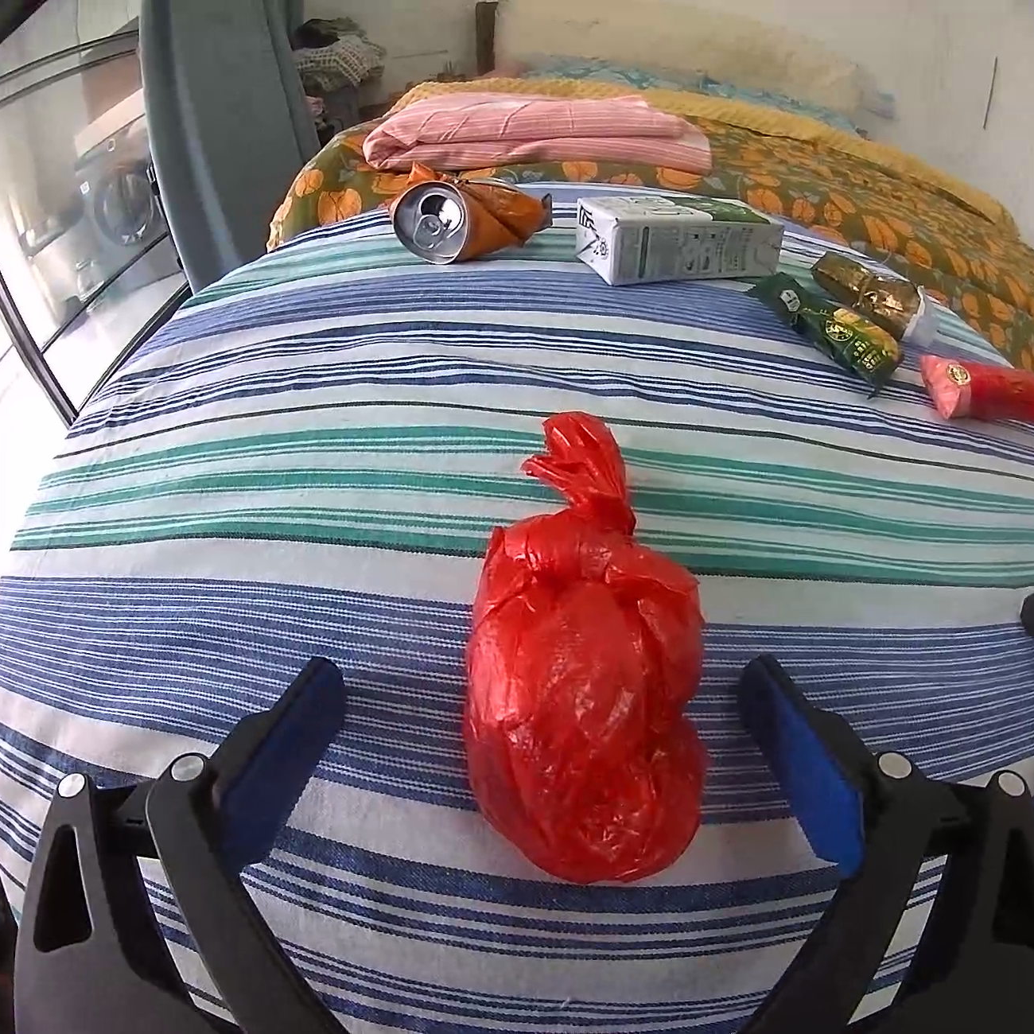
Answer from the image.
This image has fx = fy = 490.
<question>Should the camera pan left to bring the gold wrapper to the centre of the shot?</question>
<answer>no</answer>
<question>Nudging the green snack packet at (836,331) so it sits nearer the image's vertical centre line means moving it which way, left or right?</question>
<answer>left</answer>
